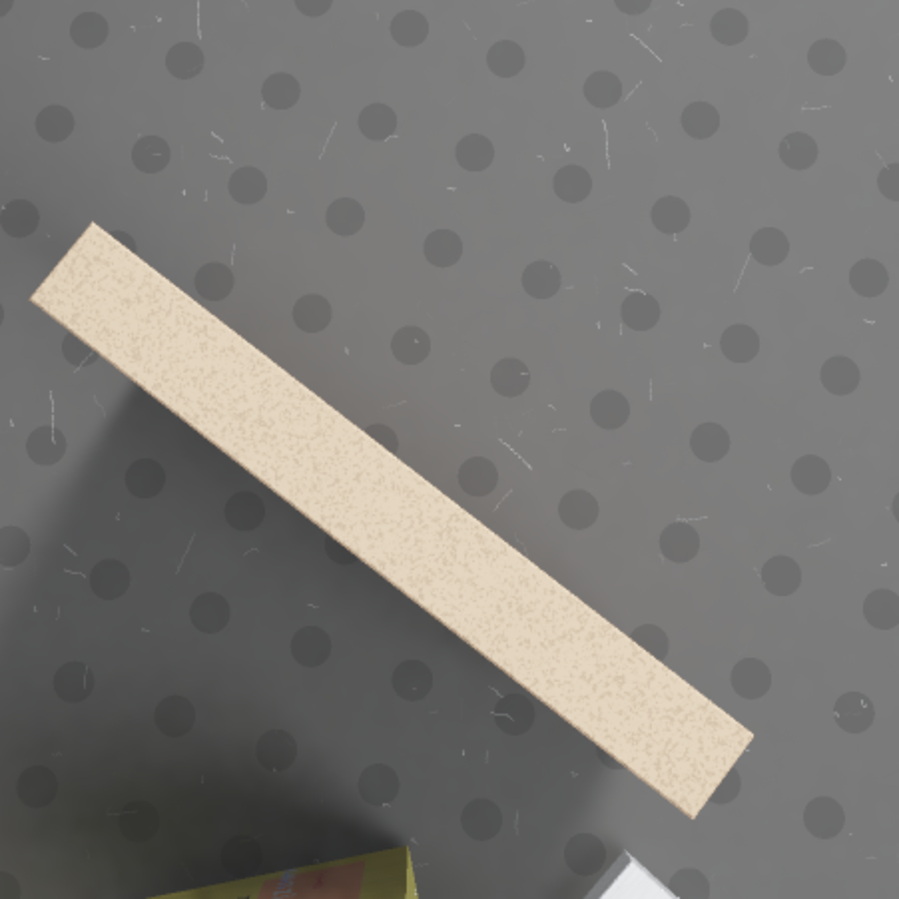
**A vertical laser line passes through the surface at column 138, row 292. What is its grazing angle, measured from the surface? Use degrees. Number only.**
90

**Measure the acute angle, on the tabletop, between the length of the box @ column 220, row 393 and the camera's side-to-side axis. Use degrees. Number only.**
38

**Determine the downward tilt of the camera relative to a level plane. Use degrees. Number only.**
86

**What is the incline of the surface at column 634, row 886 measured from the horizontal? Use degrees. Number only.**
1

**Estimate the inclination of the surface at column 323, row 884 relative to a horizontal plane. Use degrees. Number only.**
90

